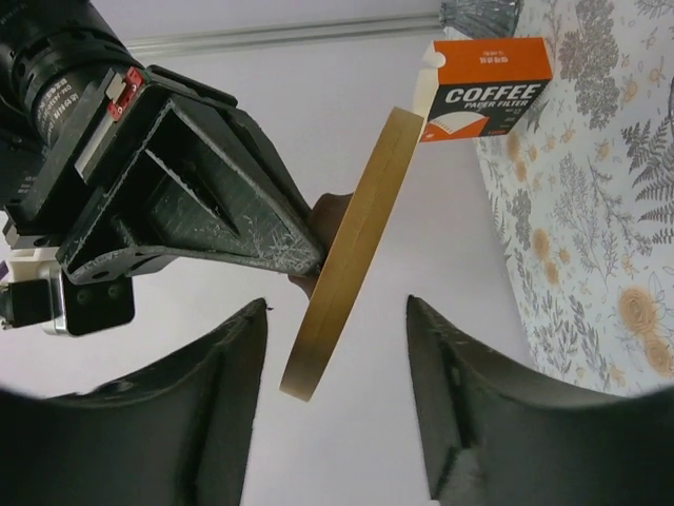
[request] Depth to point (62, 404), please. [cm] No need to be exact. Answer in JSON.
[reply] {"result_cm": 4}
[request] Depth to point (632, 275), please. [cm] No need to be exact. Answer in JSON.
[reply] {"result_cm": 37}
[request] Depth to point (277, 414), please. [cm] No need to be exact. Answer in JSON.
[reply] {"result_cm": 58}
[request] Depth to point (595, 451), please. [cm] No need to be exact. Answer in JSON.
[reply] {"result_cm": 5}
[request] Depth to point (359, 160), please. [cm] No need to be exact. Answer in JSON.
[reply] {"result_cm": 73}
